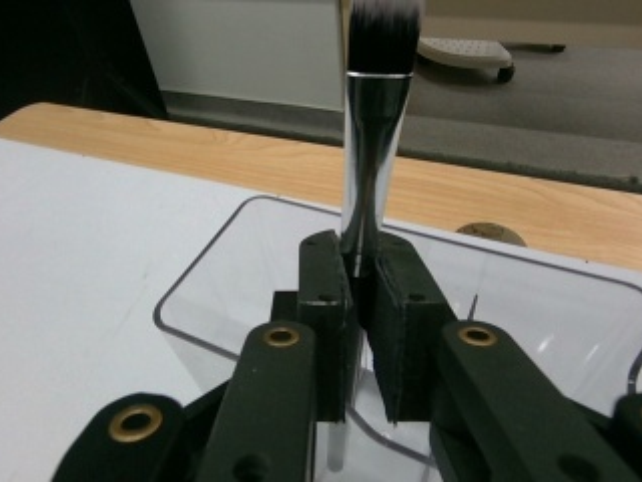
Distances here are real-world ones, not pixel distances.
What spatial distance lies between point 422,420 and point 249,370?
3.9cm

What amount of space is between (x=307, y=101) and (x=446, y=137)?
1.571 feet

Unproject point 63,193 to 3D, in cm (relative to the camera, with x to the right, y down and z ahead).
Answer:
(-21.0, -3.8, 34.9)

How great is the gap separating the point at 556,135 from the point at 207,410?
1566mm

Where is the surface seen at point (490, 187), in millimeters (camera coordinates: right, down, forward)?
(129, -40, 333)

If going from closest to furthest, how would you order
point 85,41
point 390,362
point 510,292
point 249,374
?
point 249,374 → point 390,362 → point 510,292 → point 85,41

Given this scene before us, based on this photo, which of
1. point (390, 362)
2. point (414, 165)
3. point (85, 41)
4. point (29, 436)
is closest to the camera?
point (390, 362)

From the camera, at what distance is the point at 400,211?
32.2 cm

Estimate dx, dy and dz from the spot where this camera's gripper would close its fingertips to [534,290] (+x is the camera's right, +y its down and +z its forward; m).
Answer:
(0.059, 0.009, 0.022)

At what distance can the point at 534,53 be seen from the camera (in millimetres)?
1783

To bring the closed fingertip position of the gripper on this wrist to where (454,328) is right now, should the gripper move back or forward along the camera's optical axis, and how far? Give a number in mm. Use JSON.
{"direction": "back", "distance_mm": 40}

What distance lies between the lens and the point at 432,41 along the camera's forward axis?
5.491ft

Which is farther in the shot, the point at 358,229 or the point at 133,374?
the point at 133,374

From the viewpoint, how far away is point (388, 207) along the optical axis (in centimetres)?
32.6

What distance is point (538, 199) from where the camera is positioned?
31.8 cm

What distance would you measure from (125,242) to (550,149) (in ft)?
4.459

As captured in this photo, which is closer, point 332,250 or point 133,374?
point 332,250

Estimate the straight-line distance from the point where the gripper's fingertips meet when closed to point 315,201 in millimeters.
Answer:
227

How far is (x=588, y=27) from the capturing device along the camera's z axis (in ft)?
3.537

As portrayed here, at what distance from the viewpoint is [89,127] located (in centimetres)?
46.6

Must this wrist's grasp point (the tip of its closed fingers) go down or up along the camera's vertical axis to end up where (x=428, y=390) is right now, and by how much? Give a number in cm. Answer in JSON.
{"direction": "down", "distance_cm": 2.1}

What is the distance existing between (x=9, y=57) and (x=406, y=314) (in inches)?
56.70

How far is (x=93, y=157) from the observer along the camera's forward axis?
1.258ft

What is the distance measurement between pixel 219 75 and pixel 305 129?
0.365 metres

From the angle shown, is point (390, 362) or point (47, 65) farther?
point (47, 65)

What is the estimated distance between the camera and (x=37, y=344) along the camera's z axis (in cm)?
24.7

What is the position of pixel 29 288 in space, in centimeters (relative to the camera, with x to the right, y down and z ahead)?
(-19.0, 3.1, 27.9)
